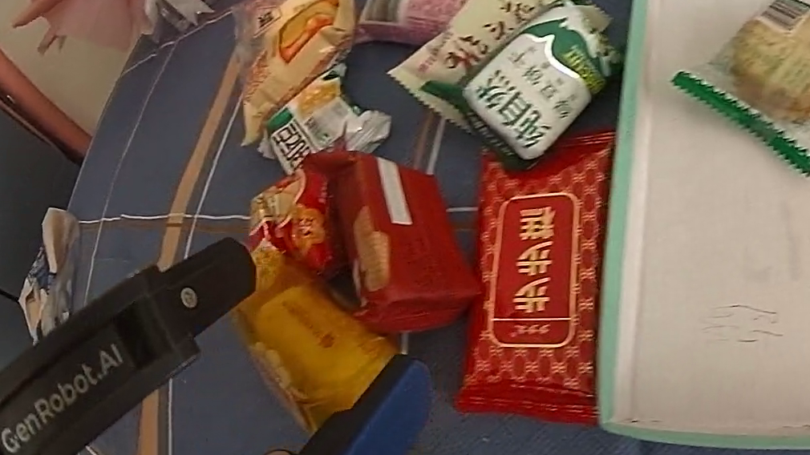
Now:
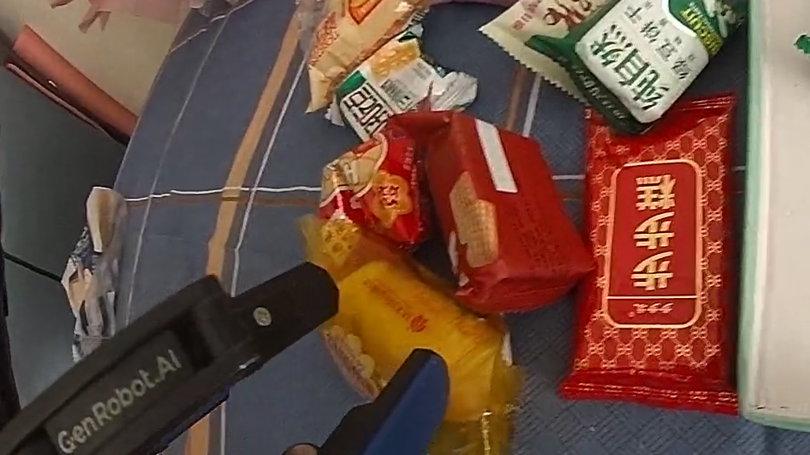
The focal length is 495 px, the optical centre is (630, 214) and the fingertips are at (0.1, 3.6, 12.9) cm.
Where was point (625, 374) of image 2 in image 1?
[510, 389]
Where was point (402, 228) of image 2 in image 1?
[316, 256]
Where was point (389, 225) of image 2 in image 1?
[305, 253]
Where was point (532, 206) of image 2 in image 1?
[424, 236]
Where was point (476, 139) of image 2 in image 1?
[377, 176]
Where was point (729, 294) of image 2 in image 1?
[597, 317]
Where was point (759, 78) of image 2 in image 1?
[632, 116]
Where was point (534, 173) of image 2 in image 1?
[428, 206]
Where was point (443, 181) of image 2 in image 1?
[349, 214]
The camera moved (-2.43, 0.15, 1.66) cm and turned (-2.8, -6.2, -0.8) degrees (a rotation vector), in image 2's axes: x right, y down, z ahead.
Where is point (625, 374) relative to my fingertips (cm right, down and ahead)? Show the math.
In image 1: (510, 389)
Lens distortion: too large to triangulate
Estimated depth ~ 15.4 cm
Right of the camera ~ -0.1 cm
Down from the camera ~ 5.2 cm
Offset = (right, down, depth) - fingertips = (-0.1, 5.2, 15.4) - (0.1, 3.6, 12.9) = (-0.2, 1.6, 2.5) cm
Between the fingers? no
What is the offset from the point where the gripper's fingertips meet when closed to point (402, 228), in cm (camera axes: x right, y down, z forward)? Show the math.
In image 1: (316, 256)
Lens distortion: too large to triangulate
Estimated depth ~ 15.8 cm
Right of the camera ~ -7.9 cm
Down from the camera ~ 0.5 cm
Offset = (right, down, depth) - fingertips = (-7.9, 0.5, 15.8) - (0.1, 3.6, 12.9) = (-8.0, -3.1, 2.9) cm
Between the fingers? no
